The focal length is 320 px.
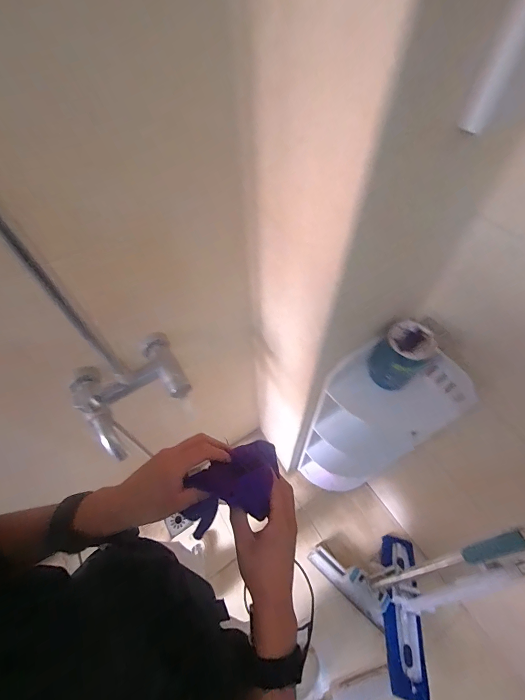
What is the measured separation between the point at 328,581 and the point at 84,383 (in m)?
1.066

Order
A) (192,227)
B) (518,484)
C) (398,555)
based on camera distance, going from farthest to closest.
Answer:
(398,555), (518,484), (192,227)

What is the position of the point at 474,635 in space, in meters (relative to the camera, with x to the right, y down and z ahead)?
(0.690, 0.929, 1.028)

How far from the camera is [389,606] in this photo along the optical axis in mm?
1048

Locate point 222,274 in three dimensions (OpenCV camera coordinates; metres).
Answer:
(-0.087, -0.164, 0.685)

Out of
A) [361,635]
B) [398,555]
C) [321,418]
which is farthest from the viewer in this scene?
[398,555]

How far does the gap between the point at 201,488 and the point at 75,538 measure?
144 millimetres

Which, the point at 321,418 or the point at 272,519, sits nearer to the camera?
the point at 272,519

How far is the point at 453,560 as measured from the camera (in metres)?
0.684

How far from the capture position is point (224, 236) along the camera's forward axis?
0.608 meters

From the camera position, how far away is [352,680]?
100.2cm

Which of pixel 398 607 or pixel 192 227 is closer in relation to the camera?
pixel 192 227

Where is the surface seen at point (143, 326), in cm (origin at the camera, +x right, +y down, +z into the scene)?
(-27.0, -5.2, 71.7)

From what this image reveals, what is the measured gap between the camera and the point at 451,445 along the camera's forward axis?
75.6cm

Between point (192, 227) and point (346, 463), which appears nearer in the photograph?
point (192, 227)

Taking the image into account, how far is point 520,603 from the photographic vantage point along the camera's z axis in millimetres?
1011

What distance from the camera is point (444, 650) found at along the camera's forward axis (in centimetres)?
105.3

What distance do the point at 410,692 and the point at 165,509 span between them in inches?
43.28

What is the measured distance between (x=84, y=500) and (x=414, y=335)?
58.9 cm

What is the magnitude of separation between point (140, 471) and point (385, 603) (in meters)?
1.079

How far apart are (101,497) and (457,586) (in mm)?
937

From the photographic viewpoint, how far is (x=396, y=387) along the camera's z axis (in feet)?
2.266

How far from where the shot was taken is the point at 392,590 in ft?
3.354
